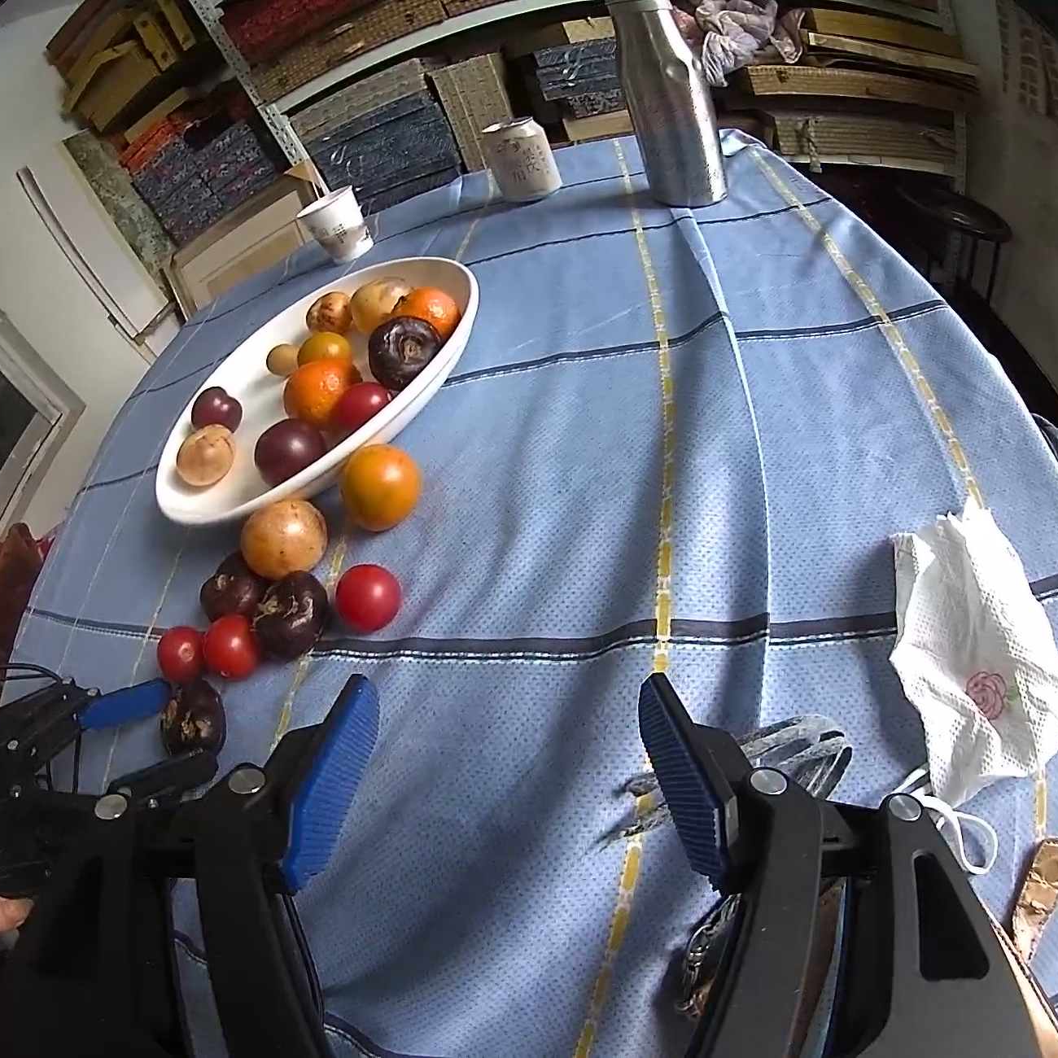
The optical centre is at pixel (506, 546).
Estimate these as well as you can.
Prompt: Can you work out the 3D position of the tall silver bottle relative to the camera? Please use x right, y down, z forward and give the numbers in cm.
Response: 13.5, -31.3, 30.3

Prompt: In the camera's frame, with x right, y down, z forward, what is the (x, y, z) position of the paper cup in cm?
Response: -19.7, -37.4, 44.1

